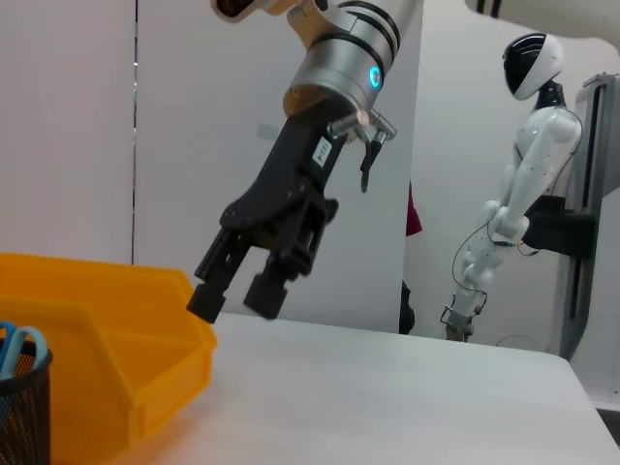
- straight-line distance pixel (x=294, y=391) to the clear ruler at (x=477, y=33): Clear ruler not found
